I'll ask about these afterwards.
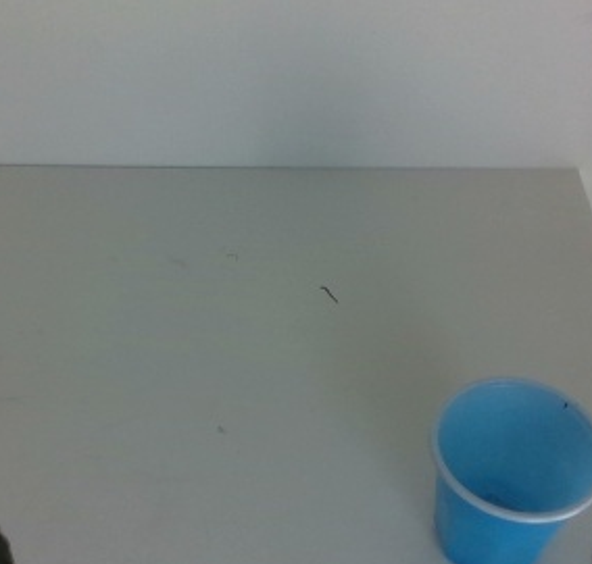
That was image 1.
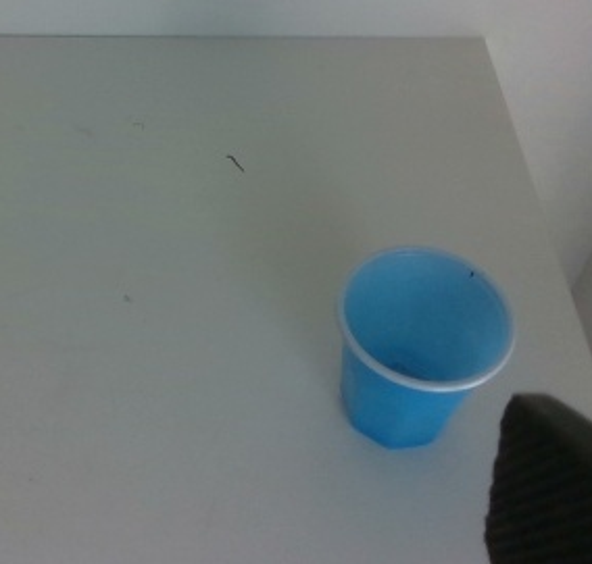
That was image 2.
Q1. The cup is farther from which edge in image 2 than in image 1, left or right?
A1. right

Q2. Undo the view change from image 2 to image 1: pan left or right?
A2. right

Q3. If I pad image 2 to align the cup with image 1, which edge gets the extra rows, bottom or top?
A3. top

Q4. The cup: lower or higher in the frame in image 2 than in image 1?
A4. higher

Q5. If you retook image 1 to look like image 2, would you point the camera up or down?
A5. down

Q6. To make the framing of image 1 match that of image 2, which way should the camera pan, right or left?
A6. right

